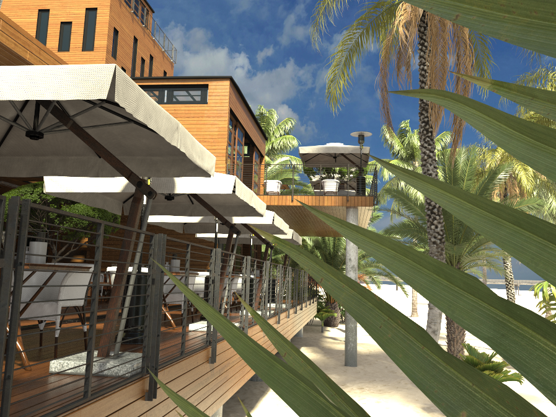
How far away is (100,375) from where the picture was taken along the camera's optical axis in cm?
382

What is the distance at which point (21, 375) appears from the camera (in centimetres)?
379

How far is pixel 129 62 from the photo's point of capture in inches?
1186

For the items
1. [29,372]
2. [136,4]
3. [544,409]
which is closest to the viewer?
[29,372]

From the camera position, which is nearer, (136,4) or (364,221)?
(364,221)

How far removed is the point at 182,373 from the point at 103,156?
1925mm

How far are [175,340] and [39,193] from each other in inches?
298

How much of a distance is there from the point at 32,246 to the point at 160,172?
1.63 meters

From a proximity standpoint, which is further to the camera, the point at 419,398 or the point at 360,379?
the point at 360,379

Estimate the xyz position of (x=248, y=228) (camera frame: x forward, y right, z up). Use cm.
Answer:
(1099, -58, -39)

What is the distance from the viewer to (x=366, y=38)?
16.0 metres

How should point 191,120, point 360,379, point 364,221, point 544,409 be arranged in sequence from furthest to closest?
point 364,221, point 191,120, point 360,379, point 544,409

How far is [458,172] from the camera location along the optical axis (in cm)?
1420

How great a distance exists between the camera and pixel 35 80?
3.17 meters

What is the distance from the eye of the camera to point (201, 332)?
7081mm

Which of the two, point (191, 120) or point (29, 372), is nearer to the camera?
point (29, 372)

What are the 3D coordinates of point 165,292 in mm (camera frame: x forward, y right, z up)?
(8512, -1730, -1287)

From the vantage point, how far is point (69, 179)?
6704mm

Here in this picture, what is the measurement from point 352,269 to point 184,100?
767cm

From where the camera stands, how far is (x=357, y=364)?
674 inches

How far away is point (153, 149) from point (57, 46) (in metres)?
25.4

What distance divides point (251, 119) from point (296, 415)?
13.5m

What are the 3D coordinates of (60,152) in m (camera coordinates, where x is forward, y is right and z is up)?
(5.59, -2.20, 0.57)
